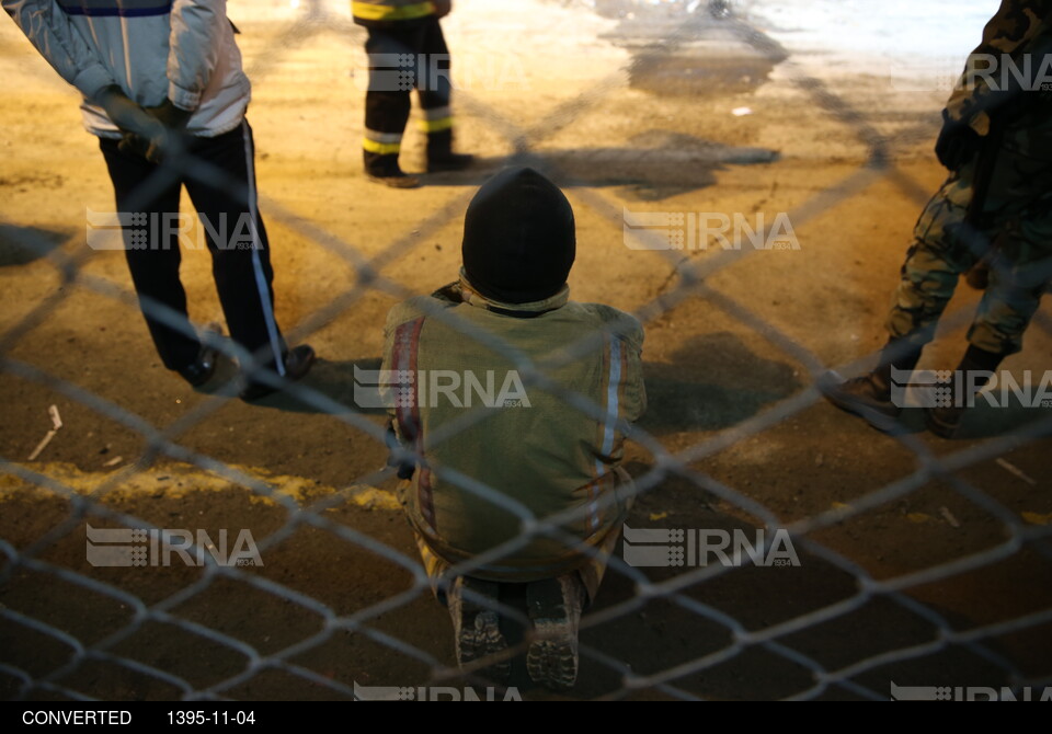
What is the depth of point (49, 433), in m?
2.814
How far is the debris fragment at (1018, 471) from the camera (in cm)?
269.5
